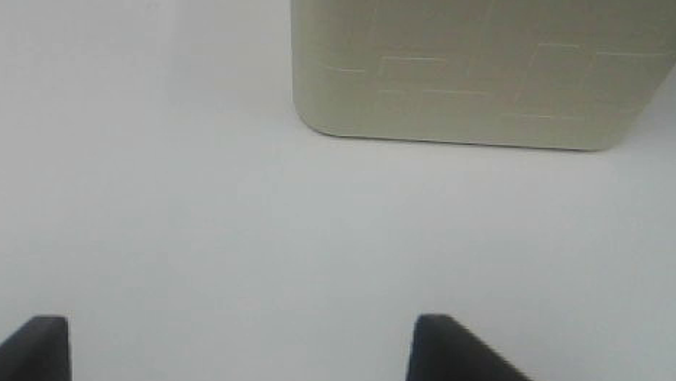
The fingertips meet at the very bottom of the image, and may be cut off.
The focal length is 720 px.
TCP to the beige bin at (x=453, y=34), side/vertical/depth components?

4.8in right / 0.3in up / 11.4in forward.

